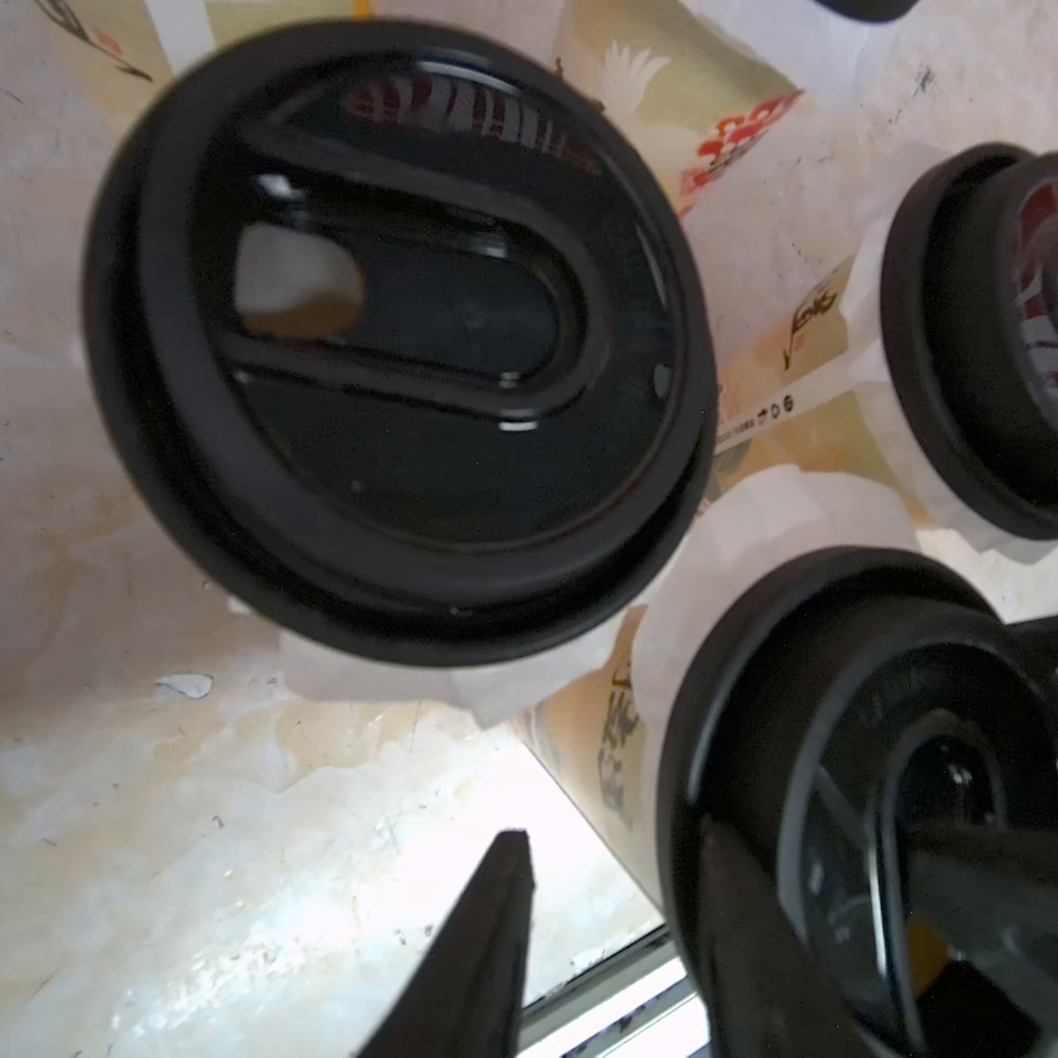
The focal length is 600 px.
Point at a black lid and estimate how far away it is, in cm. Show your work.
Location: (427, 475)
Edge pixels: (98, 393), (700, 292)
Size in pixels = √((700 − 98)² + (393 − 292)²) = 610 px
True size ≈ 7.8 cm
Depth = focal length × true size / size in pixels = 600 × 7.8 / 610 = 7.7 cm
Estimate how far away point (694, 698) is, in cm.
9.7
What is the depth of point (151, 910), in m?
0.201
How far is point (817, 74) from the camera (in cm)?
13.3
